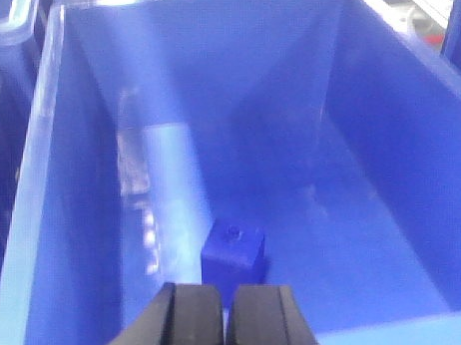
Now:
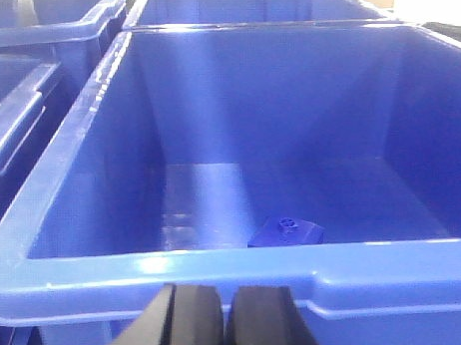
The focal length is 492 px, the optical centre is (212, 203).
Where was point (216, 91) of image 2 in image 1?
[159, 58]
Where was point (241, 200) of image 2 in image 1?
[194, 171]
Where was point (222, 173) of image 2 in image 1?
[173, 139]
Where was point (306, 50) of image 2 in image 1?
[247, 12]
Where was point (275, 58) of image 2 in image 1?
[216, 22]
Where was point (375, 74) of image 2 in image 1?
[316, 30]
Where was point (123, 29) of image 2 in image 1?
[54, 0]
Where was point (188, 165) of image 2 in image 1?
[138, 127]
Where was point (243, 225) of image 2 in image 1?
[197, 202]
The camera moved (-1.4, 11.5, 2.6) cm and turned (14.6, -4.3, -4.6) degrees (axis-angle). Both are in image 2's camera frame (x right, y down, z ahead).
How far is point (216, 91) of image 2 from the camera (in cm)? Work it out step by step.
In image 1: (159, 58)
Lens distortion: small
Without the rotation = (159, 58) rotated by (-14.6, 4.3, 4.6) degrees = (204, 186)
Parallax in y = 186 - 91 = 95 px
Pixels from centre = 186 - 203 = -17 px
Depth = (focal length × move down - pixels from centre × move ahead) / parallax = (492 × 11.5 - (-17) × 2.6) / 95 = (5658 - (-44.2)) / 95 = 5702.2 / 95 = 60.0 cm
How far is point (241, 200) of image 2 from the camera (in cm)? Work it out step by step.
In image 1: (194, 171)
Lens distortion: small
Without the rotation = (194, 171) rotated by (-14.6, 4.3, 4.6) degrees = (229, 298)
Parallax in y = 298 - 200 = 98 px
Pixels from centre = 298 - 203 = 95 px
Depth = (focal length × move down - pixels from centre × move ahead) / parallax = (492 × 11.5 - 95 × 2.6) / 98 = (5658 - 247) / 98 = 5411 / 98 = 55.2 cm
